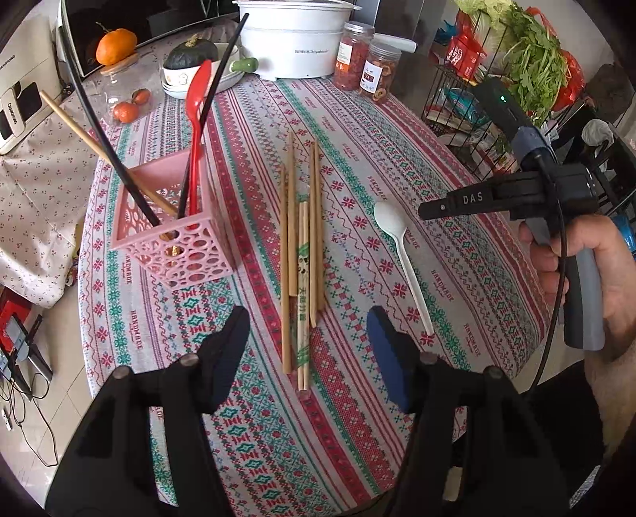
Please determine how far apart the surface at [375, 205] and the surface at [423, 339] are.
The surface at [423, 339] lies at a distance from the surface at [375, 205] of about 15.8 centimetres.
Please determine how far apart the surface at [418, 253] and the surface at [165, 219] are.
The surface at [165, 219] lies at a distance from the surface at [418, 253] of about 26.6 centimetres.
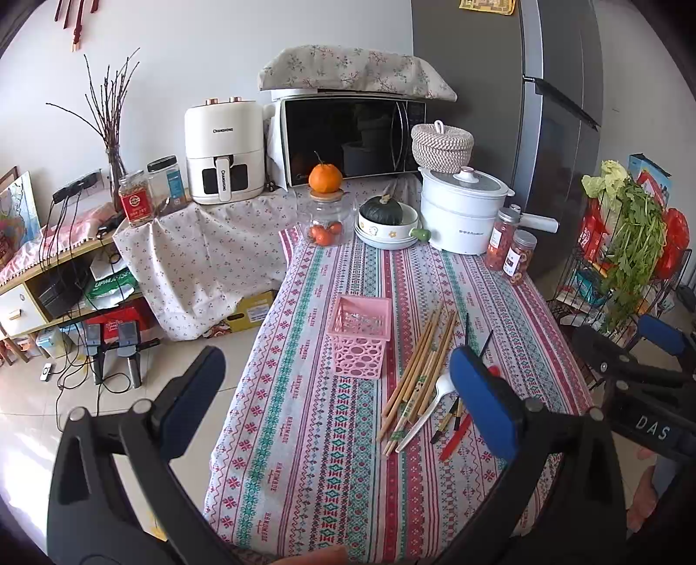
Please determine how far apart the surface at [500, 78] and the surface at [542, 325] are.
The surface at [542, 325] lies at a distance from the surface at [500, 78] of about 71.8 centimetres.
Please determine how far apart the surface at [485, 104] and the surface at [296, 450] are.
The surface at [296, 450] lies at a distance from the surface at [485, 104] of about 100.0 centimetres.
